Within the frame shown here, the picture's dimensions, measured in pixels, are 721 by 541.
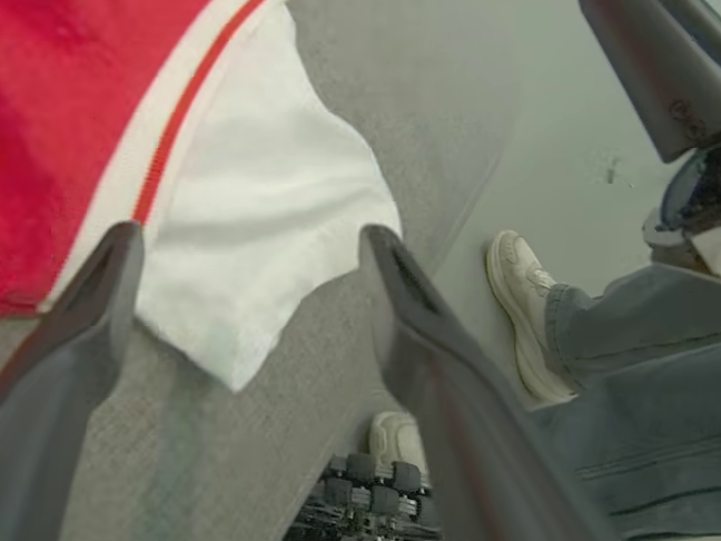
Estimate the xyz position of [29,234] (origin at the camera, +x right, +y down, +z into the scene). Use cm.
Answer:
(-7.7, -0.8, 11.5)

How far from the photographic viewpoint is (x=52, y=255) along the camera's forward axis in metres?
0.12

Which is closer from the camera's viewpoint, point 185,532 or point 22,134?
point 22,134

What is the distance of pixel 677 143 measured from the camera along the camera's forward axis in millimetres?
169

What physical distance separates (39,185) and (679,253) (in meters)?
0.18

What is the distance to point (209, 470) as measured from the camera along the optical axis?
0.16 m

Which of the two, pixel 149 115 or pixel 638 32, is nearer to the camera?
pixel 149 115

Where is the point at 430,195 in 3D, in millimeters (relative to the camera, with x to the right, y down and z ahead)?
(35, -39, 293)

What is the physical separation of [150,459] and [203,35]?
0.12m

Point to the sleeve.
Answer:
(252, 207)

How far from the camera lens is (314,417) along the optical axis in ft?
0.65

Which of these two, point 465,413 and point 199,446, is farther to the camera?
point 199,446

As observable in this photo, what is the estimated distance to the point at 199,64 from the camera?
15.0cm

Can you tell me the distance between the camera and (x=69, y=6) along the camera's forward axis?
0.400 feet

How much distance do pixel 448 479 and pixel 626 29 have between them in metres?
0.15

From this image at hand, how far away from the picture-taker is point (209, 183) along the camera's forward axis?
156 mm

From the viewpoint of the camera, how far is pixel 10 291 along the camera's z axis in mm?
112

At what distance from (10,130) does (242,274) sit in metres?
0.08
